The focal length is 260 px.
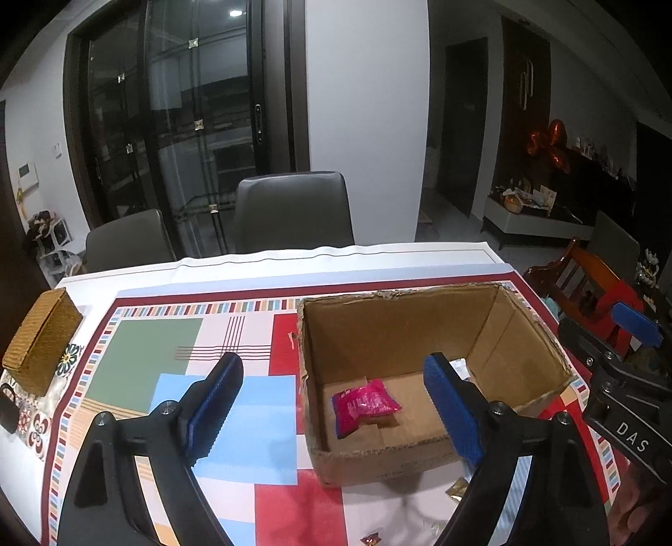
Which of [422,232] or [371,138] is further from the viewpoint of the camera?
[422,232]

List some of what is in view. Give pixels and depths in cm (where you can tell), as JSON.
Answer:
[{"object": "wicker box", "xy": [42, 340]}, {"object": "pink packet", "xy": [363, 406], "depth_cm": 26.0}, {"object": "patterned cloth", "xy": [168, 357], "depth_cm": 35.2}, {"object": "table", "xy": [336, 256], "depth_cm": 57.5}]

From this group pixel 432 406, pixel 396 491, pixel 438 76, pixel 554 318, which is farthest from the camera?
pixel 438 76

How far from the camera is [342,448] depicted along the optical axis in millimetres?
250

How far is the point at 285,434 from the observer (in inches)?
10.61

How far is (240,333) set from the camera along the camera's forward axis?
40.1 cm

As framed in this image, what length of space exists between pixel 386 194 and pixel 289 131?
0.60 meters

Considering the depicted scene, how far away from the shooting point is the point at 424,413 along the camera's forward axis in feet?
0.92

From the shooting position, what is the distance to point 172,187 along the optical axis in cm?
124.0

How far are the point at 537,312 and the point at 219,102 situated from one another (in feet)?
4.98

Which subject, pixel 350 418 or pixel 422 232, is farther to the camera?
pixel 422 232

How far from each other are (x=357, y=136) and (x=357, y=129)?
0.04 metres

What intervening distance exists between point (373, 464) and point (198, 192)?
155.5 centimetres

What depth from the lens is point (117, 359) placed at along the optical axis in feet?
1.10

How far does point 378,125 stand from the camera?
1.05 metres

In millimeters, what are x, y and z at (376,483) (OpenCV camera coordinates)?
(48, 216, 219)

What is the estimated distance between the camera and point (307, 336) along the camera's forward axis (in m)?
0.24

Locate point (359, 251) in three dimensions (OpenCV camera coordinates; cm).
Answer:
(6.1, -7.8, 59.1)
